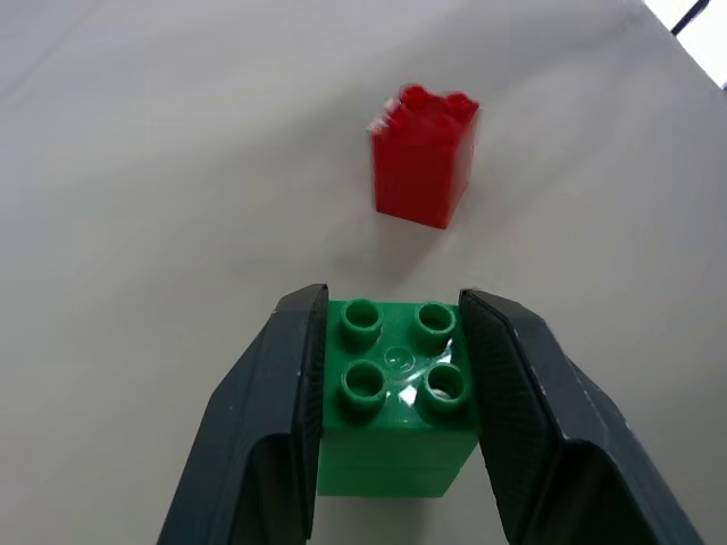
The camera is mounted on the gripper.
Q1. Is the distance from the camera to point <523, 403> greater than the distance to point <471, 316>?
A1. No

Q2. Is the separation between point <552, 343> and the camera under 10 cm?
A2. Yes

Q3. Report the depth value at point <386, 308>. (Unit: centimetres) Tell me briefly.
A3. In camera coordinates, point <386, 308> has a depth of 9.5 cm.

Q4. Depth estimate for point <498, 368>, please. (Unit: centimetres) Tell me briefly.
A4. In camera coordinates, point <498, 368> has a depth of 7.4 cm.

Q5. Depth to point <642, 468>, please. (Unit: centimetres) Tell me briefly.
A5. From the viewpoint of this photo, point <642, 468> is 5.5 cm away.

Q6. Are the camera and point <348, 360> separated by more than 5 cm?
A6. Yes

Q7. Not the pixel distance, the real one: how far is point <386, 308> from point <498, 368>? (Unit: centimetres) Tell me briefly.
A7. The Euclidean distance from point <386, 308> to point <498, 368> measures 2.9 cm.

